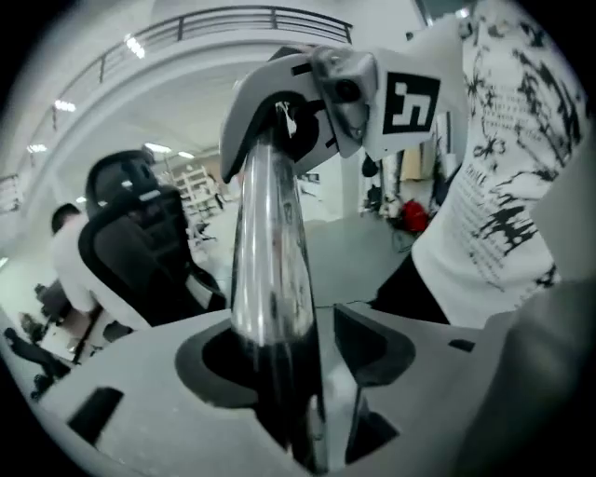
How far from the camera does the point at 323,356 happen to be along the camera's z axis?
0.77 meters

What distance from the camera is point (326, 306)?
1.10 meters

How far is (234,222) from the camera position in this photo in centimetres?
398.0

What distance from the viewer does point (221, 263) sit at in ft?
5.81

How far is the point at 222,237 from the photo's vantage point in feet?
10.60
